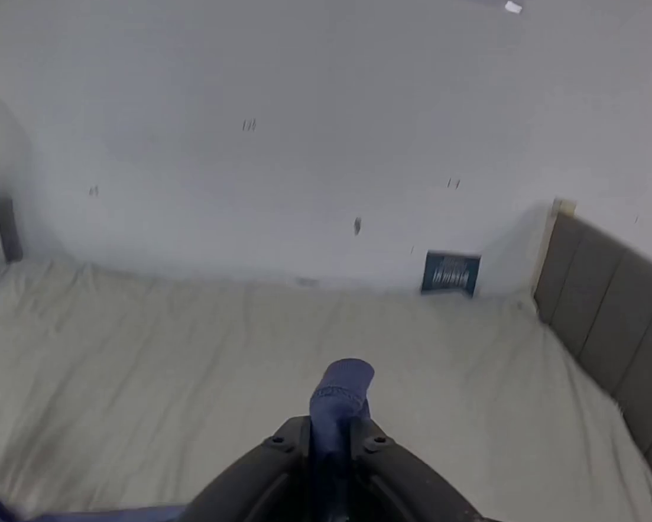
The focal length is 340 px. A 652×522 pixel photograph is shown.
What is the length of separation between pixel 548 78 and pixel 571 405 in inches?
35.46

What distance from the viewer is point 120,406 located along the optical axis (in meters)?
0.499

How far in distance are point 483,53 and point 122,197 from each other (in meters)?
1.272

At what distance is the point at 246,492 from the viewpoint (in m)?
0.065

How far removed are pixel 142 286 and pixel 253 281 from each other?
35.5cm

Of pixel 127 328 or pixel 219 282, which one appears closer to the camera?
pixel 127 328

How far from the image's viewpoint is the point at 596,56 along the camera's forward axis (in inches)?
27.76

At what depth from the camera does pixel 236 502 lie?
0.060 meters

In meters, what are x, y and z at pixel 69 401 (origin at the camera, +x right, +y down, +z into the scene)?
(-0.492, 0.260, 0.480)

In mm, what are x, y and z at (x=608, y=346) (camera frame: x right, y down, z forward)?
(582, 171, 514)

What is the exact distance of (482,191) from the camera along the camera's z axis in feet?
3.047

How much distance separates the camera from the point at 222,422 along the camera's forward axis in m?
0.501

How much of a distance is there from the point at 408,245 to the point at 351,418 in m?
0.951

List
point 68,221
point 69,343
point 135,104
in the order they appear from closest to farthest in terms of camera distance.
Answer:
point 69,343 → point 135,104 → point 68,221

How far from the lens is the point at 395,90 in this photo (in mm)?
860

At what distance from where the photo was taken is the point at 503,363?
0.648 meters

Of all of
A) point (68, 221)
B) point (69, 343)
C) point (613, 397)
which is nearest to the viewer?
point (613, 397)

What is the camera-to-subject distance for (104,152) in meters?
1.014

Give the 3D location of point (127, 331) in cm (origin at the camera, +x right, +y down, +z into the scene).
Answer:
(-48.7, 16.7, 72.1)

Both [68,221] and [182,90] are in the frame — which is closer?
[182,90]

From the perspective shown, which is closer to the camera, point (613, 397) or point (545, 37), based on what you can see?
point (613, 397)

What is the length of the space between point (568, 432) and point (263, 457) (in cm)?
62.1

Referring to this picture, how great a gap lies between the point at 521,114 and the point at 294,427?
105.7cm
